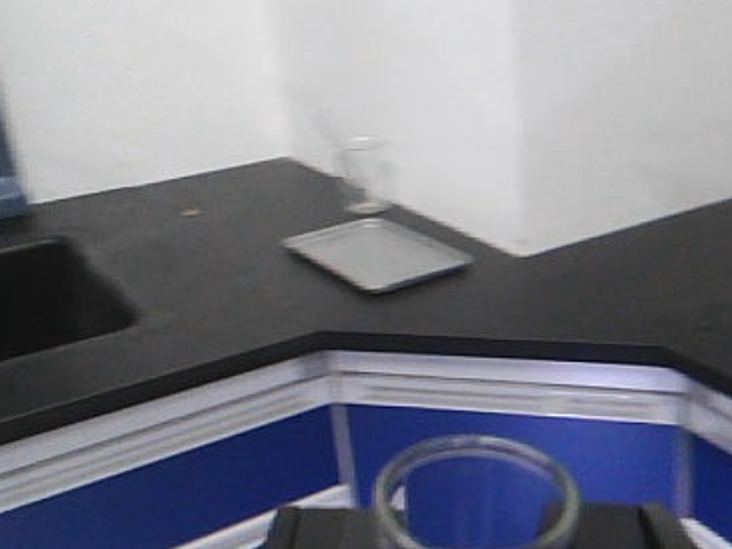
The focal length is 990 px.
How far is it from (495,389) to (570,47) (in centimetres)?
41.5

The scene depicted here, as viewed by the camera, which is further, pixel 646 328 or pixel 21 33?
pixel 21 33

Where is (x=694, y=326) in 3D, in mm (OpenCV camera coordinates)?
(328, 52, 964)

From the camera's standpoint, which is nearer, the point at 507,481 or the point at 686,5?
the point at 507,481

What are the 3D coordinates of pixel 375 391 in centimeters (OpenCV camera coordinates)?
(1.0, 12.8, 108.8)

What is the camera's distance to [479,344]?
1.003 metres

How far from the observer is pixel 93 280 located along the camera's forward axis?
1.306 m

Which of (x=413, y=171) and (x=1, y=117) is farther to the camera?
(x=1, y=117)

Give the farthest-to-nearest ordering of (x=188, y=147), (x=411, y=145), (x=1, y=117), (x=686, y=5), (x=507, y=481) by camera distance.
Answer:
(x=188, y=147) > (x=1, y=117) > (x=411, y=145) > (x=686, y=5) > (x=507, y=481)

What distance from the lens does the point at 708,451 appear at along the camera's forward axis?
0.967 metres

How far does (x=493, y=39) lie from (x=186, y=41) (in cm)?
68.3

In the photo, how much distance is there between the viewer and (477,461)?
4.12 inches

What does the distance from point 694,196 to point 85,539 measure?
856 millimetres

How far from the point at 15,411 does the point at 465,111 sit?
0.618 meters

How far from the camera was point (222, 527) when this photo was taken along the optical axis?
1091 mm

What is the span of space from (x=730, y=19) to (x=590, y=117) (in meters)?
0.252

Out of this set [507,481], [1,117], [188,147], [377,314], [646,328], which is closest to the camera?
[507,481]

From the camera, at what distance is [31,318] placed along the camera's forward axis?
1447 mm

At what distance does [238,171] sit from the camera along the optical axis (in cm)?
170.8

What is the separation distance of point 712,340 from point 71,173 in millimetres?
1078

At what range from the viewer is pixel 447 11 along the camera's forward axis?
1.208 m

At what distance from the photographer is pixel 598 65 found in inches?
46.23

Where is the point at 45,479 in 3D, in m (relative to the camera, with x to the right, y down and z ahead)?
(-0.305, 0.198, 0.986)
